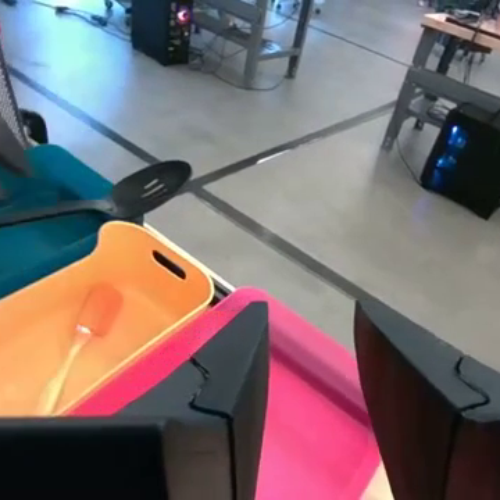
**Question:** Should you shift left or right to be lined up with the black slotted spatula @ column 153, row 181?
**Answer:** left

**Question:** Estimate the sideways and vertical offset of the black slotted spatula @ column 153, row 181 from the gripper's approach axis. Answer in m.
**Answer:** left by 0.150 and down by 0.054

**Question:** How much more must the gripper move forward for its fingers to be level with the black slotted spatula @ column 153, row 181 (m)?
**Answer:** 0.403

